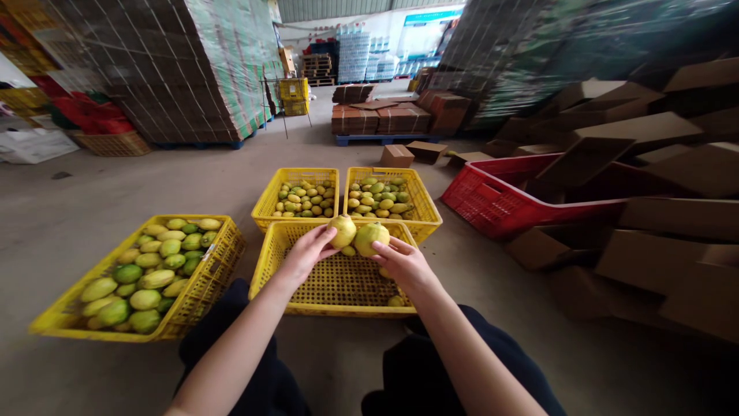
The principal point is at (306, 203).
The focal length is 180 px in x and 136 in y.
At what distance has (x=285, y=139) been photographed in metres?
2.036

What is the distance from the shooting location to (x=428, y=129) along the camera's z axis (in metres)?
1.657

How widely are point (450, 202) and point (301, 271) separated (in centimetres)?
120.2

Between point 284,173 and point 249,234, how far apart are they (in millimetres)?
491

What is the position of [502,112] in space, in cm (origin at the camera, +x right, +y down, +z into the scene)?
(180.5, -111.7, 168.4)

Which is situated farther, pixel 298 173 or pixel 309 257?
pixel 298 173

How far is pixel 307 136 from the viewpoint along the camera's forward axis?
2080 mm

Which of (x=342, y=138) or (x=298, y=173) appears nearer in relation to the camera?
(x=298, y=173)

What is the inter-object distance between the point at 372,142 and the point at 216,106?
1.467 m

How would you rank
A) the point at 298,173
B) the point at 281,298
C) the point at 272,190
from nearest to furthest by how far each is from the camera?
the point at 281,298 → the point at 272,190 → the point at 298,173

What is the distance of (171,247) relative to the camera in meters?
0.648

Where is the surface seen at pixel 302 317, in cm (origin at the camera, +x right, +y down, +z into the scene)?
(-1.3, 53.6, 64.7)

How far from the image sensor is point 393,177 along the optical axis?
1019 mm

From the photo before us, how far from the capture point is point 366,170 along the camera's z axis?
1.013 meters

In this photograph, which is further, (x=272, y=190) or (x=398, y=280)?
(x=272, y=190)

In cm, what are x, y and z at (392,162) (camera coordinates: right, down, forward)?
(60.6, -38.1, 128.9)

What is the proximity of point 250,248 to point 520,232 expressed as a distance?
4.086 ft

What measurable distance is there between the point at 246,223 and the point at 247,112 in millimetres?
1652

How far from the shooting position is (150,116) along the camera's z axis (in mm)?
1642

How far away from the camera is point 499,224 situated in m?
0.869

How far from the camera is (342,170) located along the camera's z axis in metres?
1.418

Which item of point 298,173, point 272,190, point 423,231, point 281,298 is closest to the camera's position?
point 281,298

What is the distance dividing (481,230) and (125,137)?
3061 millimetres
